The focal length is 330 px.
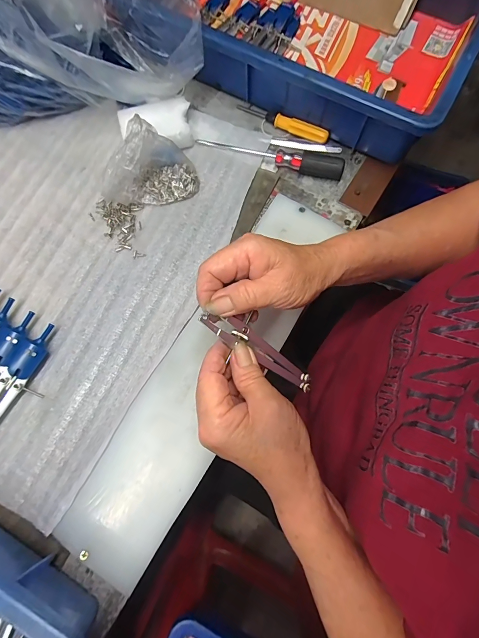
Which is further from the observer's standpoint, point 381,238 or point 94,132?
point 94,132

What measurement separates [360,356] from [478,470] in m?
0.152

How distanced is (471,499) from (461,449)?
23 mm

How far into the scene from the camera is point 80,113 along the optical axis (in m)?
0.409

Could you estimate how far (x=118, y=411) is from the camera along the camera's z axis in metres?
0.310

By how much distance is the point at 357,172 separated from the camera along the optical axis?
397mm

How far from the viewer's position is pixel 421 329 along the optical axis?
8.88 inches

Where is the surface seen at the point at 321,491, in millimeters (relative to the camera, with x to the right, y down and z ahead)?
(53, 112, 212)

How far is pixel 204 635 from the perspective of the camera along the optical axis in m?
0.342

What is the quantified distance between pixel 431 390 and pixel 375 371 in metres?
0.066

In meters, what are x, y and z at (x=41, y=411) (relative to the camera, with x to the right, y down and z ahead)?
(-0.189, 0.089, 0.313)

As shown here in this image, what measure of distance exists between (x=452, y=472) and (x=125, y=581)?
26.3 centimetres

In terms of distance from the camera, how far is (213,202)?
0.380 meters

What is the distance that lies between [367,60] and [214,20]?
218 mm

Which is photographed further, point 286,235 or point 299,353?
point 299,353

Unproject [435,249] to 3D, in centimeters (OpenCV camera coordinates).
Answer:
(16.6, -5.9, 27.8)

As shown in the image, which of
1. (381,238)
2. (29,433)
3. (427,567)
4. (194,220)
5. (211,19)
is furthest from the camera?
(211,19)

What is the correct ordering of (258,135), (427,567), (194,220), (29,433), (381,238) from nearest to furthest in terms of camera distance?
(427,567) < (381,238) < (29,433) < (194,220) < (258,135)

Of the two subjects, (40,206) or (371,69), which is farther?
(371,69)

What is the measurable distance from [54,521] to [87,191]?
339 mm

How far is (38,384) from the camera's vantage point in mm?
320

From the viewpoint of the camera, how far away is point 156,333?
1.099 ft

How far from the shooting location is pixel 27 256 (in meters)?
0.358
